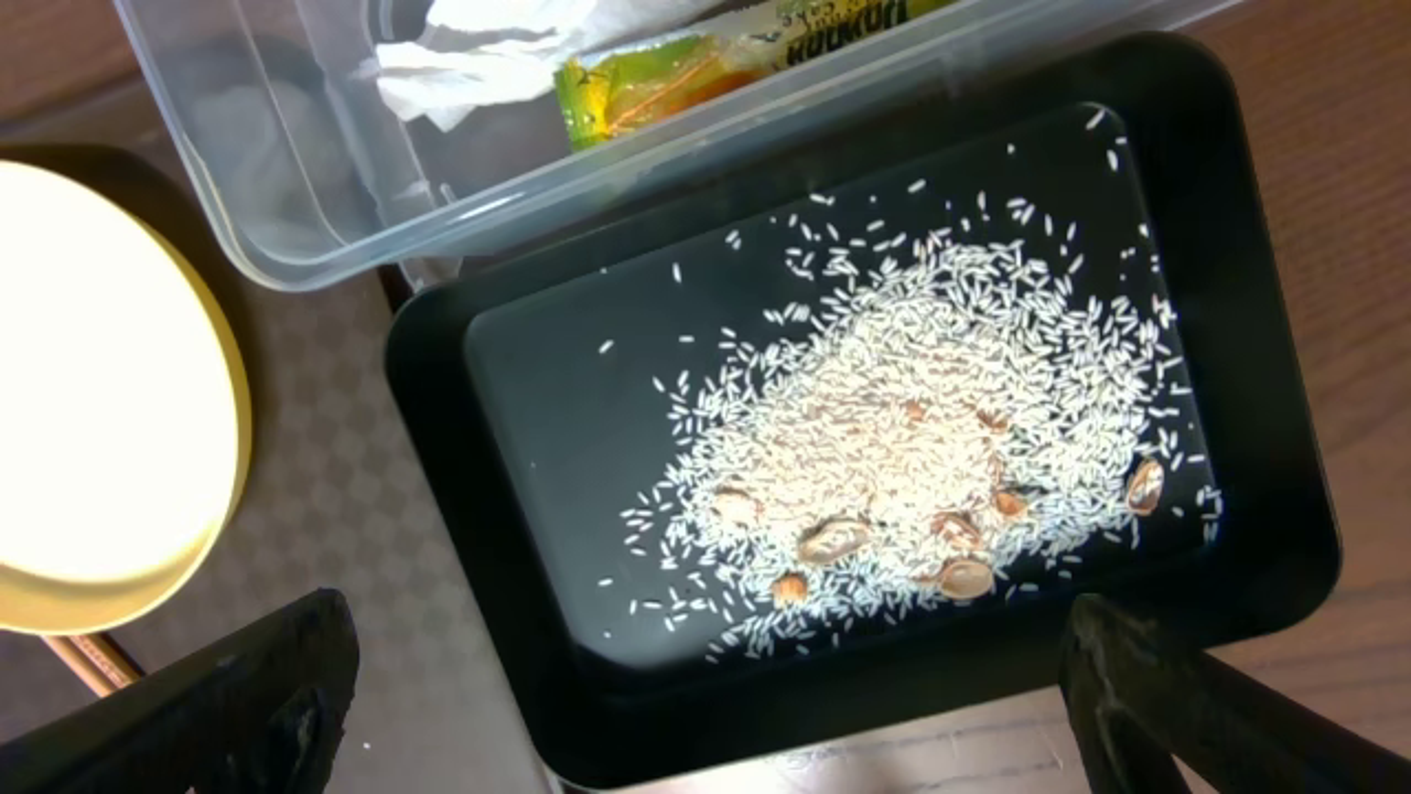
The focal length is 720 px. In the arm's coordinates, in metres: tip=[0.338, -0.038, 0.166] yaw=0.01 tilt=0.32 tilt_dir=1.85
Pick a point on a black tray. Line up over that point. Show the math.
Black tray: at (633, 720)
Going straight down, the gripper lands at: (742, 430)
Offset right in the picture ≈ -0.041 m
Offset up in the picture ≈ -0.119 m
Picture right, in the arm's axes = (cos(yaw), sin(yaw)) = (cos(0.01), sin(0.01)) = (1.000, 0.010)
Picture up, in the arm's axes = (-sin(yaw), cos(yaw)) = (-0.010, 1.000)
Move = offset right × picture right + offset up × picture up = -0.041 × (1.000, 0.010) + (-0.119) × (-0.010, 1.000) = (-0.040, -0.119) m
New position = tip + move = (0.338, -0.038) + (-0.040, -0.119) = (0.298, -0.157) m
Distance to move = √((-0.040)² + (-0.119)²) = 0.126 m
Lined up already (within 0.02 m)? 0.126 ≥ 0.02, so no
